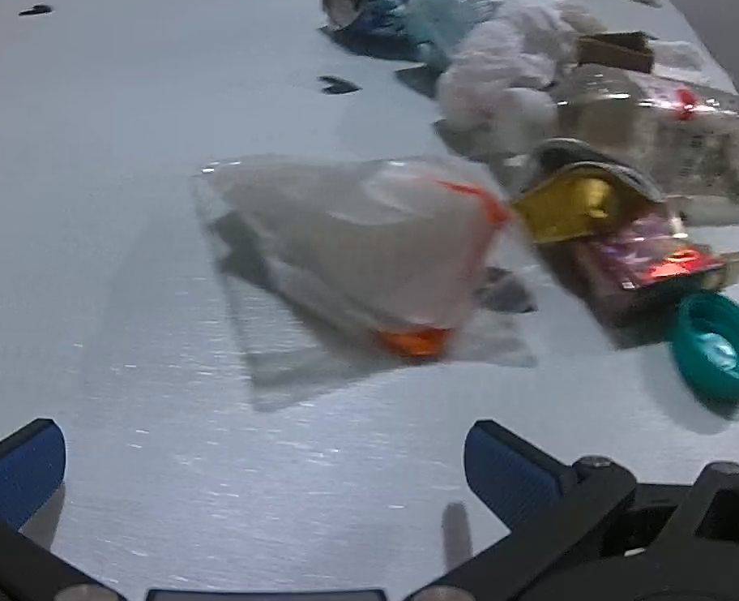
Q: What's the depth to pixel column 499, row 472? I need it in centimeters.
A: 12.7 centimeters
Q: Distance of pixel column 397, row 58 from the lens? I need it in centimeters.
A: 40.6 centimeters
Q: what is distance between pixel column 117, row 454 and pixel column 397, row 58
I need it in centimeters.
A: 34.0 centimeters
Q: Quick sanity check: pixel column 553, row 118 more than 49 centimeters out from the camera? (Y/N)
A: N
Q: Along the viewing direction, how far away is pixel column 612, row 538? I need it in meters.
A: 0.091 meters
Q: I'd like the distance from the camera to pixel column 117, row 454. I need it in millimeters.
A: 160 millimeters
